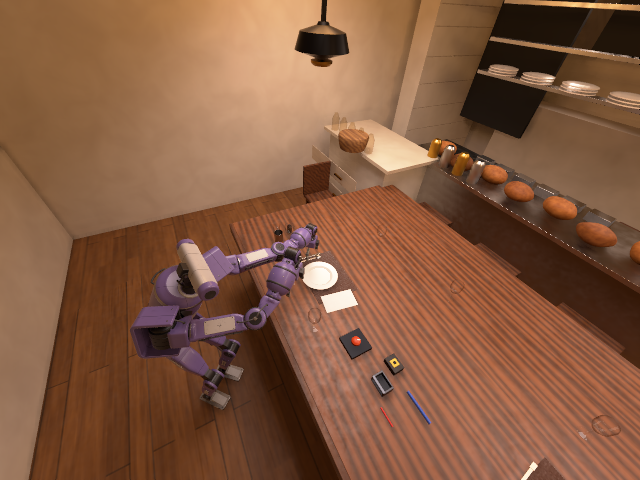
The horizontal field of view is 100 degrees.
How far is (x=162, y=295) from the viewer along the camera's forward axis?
112.3 centimetres

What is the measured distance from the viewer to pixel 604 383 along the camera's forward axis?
1.48 meters

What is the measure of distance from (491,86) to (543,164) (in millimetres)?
1291

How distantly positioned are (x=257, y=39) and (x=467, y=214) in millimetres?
2825

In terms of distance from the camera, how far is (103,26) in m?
2.21

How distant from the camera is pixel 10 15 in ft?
6.45

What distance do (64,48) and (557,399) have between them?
4179 mm

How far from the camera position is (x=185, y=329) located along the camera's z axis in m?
1.07

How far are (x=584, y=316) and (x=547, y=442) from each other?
1376 millimetres

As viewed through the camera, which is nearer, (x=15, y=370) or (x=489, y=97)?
(x=15, y=370)

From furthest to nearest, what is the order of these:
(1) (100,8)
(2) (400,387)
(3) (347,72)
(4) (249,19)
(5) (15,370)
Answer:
(3) (347,72) → (4) (249,19) → (1) (100,8) → (5) (15,370) → (2) (400,387)

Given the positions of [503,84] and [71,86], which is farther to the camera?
[503,84]

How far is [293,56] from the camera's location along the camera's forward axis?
9.913 ft

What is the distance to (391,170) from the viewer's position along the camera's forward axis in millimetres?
2679

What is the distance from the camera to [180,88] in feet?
8.90

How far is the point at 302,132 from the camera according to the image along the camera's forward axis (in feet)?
11.98

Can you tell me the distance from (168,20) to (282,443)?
3535mm

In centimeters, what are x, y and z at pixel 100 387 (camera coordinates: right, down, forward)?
(-163.8, 110.1, 200.0)

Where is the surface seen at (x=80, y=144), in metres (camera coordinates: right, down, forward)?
(-2.334, -0.931, 2.611)

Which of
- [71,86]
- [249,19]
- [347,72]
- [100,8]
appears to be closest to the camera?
[100,8]

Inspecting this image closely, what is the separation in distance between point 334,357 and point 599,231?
209.7 centimetres

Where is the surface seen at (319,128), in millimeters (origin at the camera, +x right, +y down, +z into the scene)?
(-7, -1554, 3736)

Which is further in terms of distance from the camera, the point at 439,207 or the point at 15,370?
the point at 439,207
